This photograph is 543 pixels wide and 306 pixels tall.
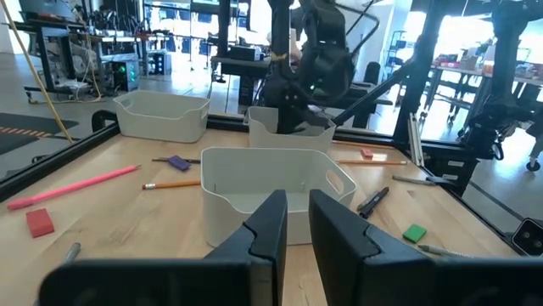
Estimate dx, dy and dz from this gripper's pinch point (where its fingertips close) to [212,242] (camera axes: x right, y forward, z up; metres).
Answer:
(-0.086, 0.229, -0.088)

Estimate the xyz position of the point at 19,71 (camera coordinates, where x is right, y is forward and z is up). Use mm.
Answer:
(-4332, 4645, 1428)

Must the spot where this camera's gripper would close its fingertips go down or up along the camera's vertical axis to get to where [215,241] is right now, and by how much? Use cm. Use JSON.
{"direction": "down", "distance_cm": 8.6}

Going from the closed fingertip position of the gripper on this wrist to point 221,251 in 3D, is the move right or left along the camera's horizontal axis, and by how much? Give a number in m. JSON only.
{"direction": "left", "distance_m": 0.022}

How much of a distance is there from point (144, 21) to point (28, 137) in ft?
8.312

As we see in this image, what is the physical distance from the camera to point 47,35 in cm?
352.5

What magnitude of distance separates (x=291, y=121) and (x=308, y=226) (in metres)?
0.294

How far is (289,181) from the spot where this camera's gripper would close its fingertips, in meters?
0.377

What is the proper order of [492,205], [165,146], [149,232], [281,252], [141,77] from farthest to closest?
1. [141,77]
2. [492,205]
3. [165,146]
4. [149,232]
5. [281,252]

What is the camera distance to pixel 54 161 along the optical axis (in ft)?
1.500

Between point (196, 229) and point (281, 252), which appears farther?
point (196, 229)

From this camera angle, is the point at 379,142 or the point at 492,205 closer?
the point at 379,142

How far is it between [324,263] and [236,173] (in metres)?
0.366

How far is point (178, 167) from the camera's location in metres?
0.511

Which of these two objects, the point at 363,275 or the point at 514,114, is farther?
the point at 514,114

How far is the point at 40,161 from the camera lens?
43.7 cm

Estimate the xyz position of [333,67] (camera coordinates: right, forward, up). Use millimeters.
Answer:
(108, 494, 158)

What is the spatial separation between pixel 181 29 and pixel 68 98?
193.9 centimetres

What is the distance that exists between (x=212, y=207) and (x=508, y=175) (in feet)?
13.622

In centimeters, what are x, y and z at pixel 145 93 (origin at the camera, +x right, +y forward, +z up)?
(-33.3, 70.9, 16.2)

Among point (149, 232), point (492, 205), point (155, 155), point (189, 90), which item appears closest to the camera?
point (149, 232)

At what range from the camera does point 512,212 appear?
2416mm

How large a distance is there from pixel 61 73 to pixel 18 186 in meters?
4.467

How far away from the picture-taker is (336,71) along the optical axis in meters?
0.499

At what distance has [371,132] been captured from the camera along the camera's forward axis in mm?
830

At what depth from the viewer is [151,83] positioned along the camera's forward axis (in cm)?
411.1

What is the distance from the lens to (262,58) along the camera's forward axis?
1.280 meters
